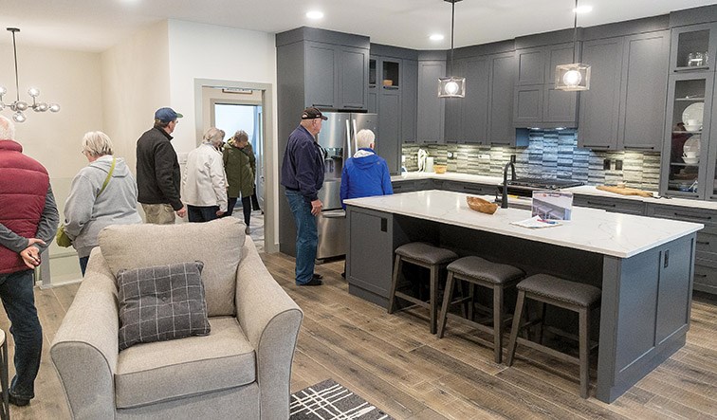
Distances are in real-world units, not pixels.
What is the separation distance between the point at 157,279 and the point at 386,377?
1432 mm

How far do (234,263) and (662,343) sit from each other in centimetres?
260

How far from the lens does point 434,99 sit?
7273mm

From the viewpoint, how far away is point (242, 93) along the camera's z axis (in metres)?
7.74

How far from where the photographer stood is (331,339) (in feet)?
12.3

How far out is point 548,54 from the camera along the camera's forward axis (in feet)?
19.5

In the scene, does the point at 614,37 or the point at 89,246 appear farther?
the point at 614,37

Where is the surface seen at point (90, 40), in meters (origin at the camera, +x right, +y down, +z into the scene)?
(-3.34, -2.12, 6.70)

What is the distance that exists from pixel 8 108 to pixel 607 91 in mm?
7502

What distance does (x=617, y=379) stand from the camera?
2883 millimetres

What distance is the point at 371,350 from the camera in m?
3.56

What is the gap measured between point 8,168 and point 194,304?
3.59 ft

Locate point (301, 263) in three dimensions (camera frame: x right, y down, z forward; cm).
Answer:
(-53, 49, 499)

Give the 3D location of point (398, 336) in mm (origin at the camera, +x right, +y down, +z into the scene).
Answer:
(285, 891, 3801)

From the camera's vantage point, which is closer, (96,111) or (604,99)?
(604,99)

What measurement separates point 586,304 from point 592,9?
314 centimetres

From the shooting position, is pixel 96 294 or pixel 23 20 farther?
pixel 23 20

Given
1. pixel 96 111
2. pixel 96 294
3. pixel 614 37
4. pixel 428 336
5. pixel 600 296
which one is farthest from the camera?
pixel 96 111

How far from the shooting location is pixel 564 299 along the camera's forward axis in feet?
9.69

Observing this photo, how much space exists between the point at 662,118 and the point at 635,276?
291cm

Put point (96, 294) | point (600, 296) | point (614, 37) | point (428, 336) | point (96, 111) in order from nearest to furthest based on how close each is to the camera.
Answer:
point (96, 294), point (600, 296), point (428, 336), point (614, 37), point (96, 111)

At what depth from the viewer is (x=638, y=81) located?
528 centimetres

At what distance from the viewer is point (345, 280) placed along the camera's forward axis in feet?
16.9
